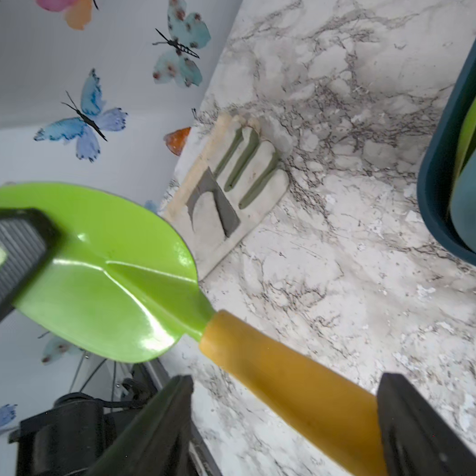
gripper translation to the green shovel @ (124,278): Left 2.4 inches; up 0.6 inches; forward 1.4 inches.
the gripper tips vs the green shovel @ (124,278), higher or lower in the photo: Lower.
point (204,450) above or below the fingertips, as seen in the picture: Below.
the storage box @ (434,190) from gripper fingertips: 6.7 inches.
